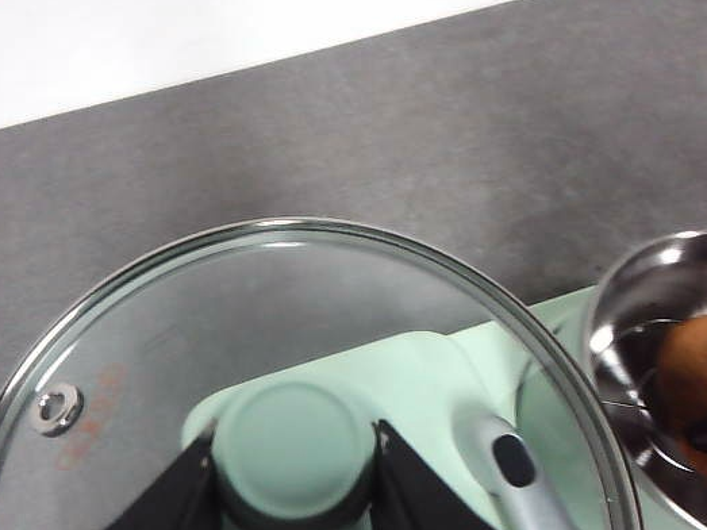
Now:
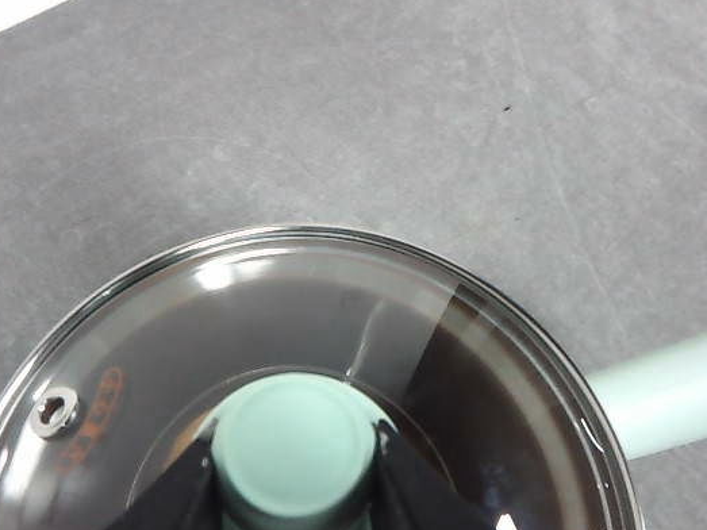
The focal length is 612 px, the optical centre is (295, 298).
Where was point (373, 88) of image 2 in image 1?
out of view
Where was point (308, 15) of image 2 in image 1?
[678, 67]
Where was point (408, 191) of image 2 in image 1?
out of view
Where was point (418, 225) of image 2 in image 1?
out of view
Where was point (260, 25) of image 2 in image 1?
[637, 64]
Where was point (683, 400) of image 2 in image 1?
out of view
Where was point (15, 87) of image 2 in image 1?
[442, 67]
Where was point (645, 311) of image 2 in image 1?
out of view
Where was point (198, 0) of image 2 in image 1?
[589, 31]
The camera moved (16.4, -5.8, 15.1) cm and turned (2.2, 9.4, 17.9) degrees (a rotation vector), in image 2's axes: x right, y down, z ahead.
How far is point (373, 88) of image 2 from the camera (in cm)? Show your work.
Same point in image 1: out of view, so can't triangulate
Depth ≈ 41.8 cm
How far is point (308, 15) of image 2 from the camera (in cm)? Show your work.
Same point in image 1: (678, 67)
Lens distortion: small
Without the rotation = (678, 67) rotated by (-2.2, -9.4, -17.9) degrees = (472, 27)
Shift in x = 472 - 308 = 164 px
Pixels from centre = 472 - 295 = 177 px
Depth = (focal length * move right - pixels from centre * move ahead) / shift = (612 * 16.4 - 177 * 15.1) / 164 = (10036.8 - 2672.7) / 164 = 7364.1 / 164 = 44.9 cm
